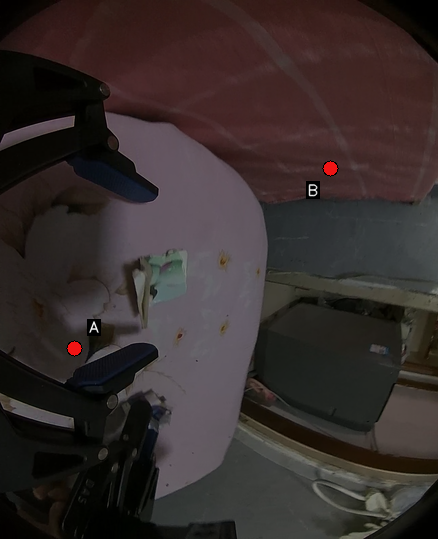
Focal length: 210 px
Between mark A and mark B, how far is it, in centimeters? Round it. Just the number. 34
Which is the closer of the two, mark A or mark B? mark A
